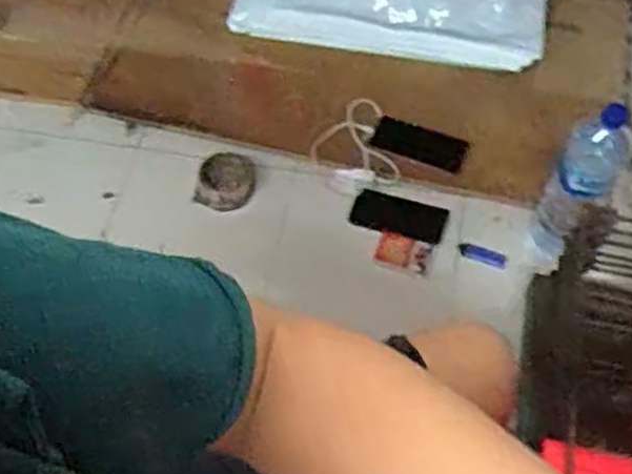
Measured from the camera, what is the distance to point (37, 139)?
1631 mm

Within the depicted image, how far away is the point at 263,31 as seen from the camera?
167.7 cm

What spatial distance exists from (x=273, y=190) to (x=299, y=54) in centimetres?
34.3

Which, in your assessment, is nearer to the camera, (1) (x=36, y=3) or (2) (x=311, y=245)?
(2) (x=311, y=245)

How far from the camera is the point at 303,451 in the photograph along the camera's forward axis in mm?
355

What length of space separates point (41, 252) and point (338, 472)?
16.1 cm

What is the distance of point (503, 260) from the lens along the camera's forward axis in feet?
4.425

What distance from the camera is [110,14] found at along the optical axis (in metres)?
1.760

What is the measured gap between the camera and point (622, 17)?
1579 millimetres

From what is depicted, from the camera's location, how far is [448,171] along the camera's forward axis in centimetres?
143.1

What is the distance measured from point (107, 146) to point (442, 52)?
2.285ft

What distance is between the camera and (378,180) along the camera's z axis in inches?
56.64

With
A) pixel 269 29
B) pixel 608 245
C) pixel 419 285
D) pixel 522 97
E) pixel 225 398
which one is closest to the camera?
pixel 225 398

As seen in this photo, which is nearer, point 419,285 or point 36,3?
point 419,285

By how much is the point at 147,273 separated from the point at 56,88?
1.491 metres

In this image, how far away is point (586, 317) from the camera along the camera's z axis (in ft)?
3.519

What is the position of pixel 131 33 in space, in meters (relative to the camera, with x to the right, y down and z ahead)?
(-0.413, -0.457, 1.733)

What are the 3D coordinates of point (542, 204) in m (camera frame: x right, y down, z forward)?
(0.386, -0.055, 1.362)

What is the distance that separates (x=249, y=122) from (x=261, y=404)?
1.283 m

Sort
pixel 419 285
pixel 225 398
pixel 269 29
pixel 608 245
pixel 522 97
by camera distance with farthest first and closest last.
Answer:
pixel 269 29 > pixel 522 97 > pixel 419 285 > pixel 608 245 > pixel 225 398

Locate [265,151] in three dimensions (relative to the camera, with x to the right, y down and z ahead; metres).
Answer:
(-0.098, -0.164, 1.504)

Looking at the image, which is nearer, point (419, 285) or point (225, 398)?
point (225, 398)

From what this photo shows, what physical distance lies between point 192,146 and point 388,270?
1.571 ft
